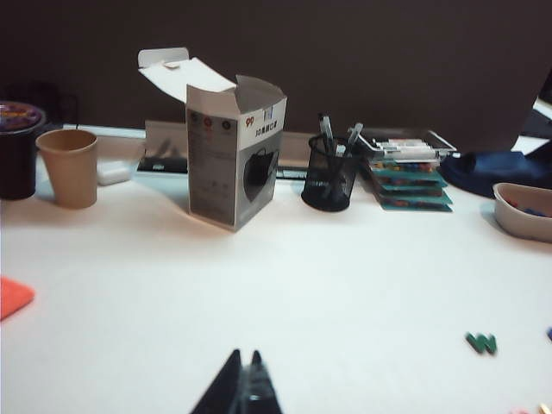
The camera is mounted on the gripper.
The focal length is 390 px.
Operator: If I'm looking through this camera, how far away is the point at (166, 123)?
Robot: 72.9 centimeters
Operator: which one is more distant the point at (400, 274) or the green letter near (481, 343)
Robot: the point at (400, 274)
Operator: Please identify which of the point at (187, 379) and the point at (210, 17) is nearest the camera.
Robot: the point at (187, 379)
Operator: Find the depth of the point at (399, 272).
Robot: 52.2 centimeters
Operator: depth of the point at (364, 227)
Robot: 60.5 centimeters
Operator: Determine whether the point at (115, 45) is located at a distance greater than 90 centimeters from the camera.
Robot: no
